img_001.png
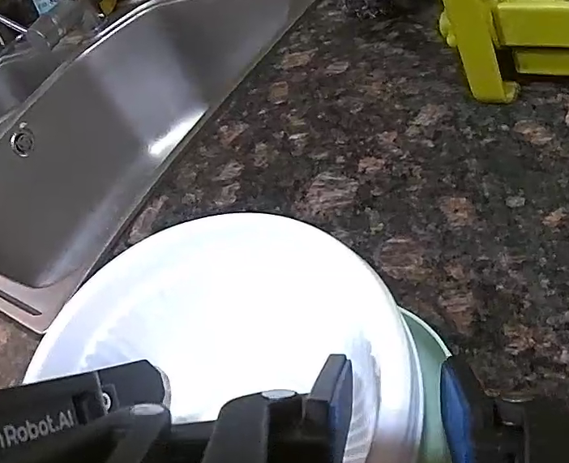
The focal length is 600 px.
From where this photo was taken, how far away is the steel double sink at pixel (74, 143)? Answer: 775 mm.
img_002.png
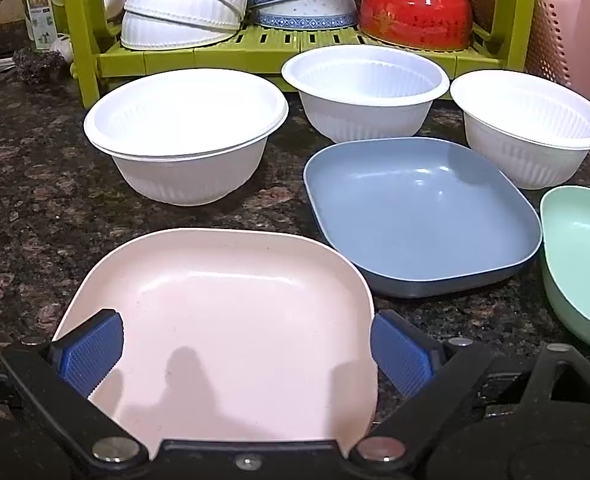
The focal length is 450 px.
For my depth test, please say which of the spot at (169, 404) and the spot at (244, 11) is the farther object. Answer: The spot at (244, 11).
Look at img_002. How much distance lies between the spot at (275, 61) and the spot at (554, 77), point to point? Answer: 282 mm.
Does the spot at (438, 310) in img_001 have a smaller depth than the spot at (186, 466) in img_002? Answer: No.
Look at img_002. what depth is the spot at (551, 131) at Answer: 326 mm.
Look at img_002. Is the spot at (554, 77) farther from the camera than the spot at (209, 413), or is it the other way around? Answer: The spot at (554, 77).
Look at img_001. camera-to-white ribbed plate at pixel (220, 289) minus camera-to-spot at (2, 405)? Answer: 84 mm.
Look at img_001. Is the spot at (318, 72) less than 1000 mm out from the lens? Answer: Yes.
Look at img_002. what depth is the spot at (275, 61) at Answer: 383 mm.
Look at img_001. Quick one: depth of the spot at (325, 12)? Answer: 485 mm.
